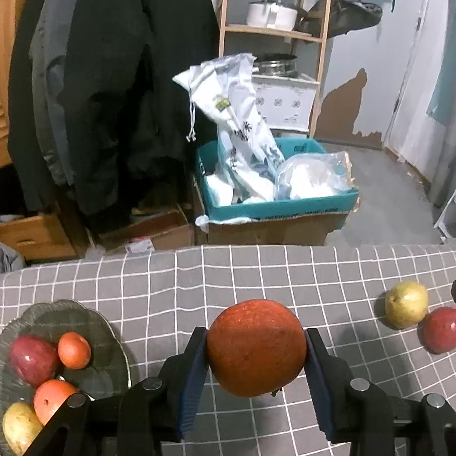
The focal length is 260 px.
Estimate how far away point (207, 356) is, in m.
0.103
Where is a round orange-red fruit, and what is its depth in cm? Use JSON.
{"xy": [256, 339], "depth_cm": 9.5}
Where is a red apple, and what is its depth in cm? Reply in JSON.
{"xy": [443, 325], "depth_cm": 30.0}
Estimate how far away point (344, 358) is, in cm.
31.8
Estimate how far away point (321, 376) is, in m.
0.080
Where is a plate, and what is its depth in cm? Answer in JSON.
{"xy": [104, 378], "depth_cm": 26.3}
